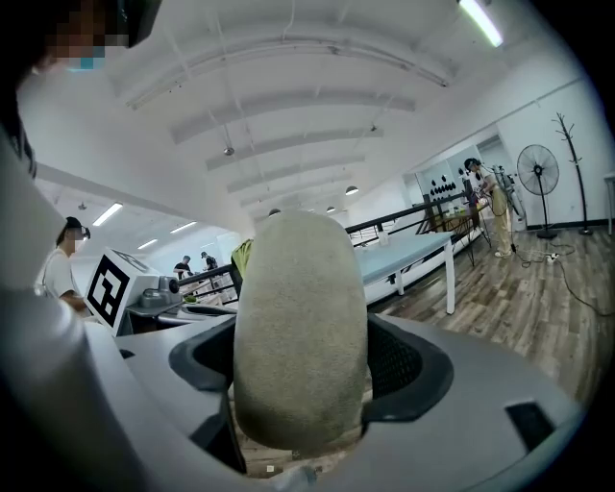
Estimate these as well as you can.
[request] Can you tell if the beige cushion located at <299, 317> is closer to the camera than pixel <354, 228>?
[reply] yep
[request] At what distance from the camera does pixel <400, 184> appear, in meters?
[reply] I'd say 4.354 m.
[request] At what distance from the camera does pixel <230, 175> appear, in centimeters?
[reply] 383.7 cm.
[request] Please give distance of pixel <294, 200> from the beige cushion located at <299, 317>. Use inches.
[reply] I'd say 271.6 in.
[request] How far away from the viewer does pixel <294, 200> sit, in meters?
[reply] Close to 6.661 m.
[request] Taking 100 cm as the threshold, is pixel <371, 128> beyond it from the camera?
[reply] yep
